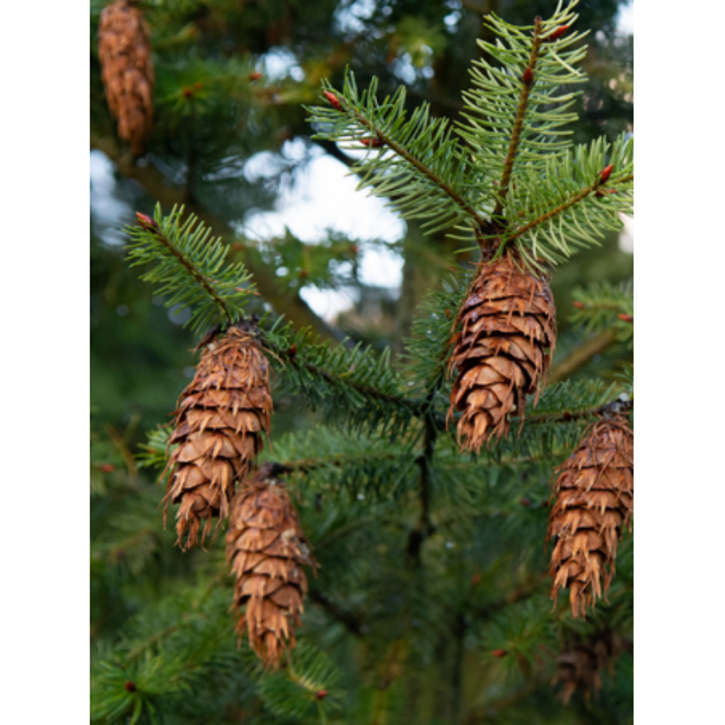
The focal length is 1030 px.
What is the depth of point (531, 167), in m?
0.337
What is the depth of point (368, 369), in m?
0.386
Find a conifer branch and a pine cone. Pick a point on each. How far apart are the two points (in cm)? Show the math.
Conifer branch: pixel (518, 121), depth ≈ 32.0 cm
Pine cone: pixel (218, 429), depth ≈ 32.7 cm
Offset across the image ≈ 13.5 cm
Depth offset = 32.7 - 32.0 = 0.7 cm
Total distance = √(offset across the image² + depth offset²) = √(13.5² + 0.7²) = 13.5 cm
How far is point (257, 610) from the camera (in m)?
0.369
